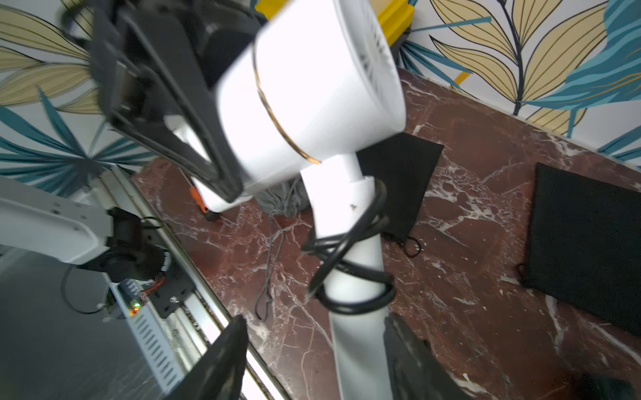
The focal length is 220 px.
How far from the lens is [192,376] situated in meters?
0.064

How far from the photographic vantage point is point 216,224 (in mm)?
485

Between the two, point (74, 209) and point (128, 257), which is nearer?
point (74, 209)

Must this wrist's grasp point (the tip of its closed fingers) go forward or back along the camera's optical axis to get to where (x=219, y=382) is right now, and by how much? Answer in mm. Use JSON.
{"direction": "back", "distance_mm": 27}

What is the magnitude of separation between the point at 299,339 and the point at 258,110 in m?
0.376

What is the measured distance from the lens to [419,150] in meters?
0.498

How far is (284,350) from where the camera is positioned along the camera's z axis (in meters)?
0.370

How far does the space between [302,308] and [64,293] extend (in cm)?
47.9

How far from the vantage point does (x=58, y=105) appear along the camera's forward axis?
0.455 metres

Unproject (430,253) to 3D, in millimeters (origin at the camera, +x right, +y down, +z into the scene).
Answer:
(211, 97, 411)

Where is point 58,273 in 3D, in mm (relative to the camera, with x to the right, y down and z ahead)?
(-533, 149, 467)

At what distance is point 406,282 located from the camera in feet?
1.294

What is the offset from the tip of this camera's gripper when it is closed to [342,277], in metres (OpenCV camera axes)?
(0.013, -0.014, 0.016)

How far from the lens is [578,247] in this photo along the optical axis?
0.381 meters

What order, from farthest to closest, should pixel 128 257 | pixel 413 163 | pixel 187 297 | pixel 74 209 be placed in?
1. pixel 413 163
2. pixel 187 297
3. pixel 128 257
4. pixel 74 209

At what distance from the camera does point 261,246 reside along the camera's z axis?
453 mm

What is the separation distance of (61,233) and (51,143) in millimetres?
359

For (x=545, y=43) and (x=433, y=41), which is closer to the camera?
(x=545, y=43)

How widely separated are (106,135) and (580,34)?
0.999 metres

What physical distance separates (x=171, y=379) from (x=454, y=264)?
20.01 inches

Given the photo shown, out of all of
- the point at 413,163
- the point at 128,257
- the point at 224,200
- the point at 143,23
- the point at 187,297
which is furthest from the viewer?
the point at 413,163

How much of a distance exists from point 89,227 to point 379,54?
38.9 cm

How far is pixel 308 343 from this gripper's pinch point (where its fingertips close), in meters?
0.326

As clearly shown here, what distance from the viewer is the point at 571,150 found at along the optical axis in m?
0.472

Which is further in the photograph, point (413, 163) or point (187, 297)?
point (413, 163)

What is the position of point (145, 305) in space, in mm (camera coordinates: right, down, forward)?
(-317, 190, 420)

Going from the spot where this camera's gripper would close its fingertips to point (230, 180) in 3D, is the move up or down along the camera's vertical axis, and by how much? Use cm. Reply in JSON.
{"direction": "up", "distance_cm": 5.8}
